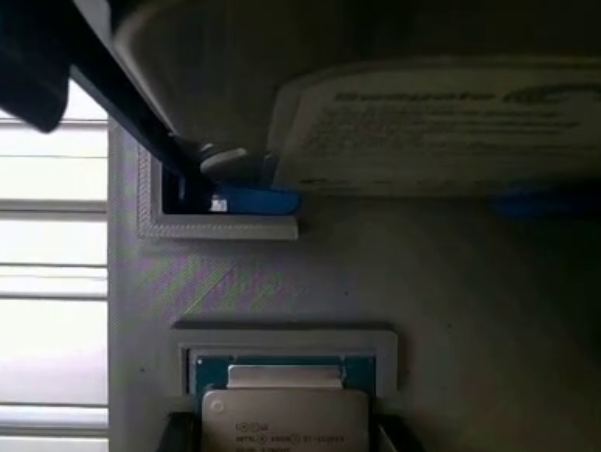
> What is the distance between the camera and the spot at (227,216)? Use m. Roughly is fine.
The camera is 0.12 m from the spot at (227,216).
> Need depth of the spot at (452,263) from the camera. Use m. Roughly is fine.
I'd say 0.16 m.
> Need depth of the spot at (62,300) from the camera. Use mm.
About 163 mm from the camera.
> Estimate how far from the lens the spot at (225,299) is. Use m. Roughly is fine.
Approximately 0.16 m.
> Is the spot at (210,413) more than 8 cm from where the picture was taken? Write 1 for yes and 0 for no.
1
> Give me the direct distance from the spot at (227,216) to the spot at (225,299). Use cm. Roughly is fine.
Roughly 4 cm.
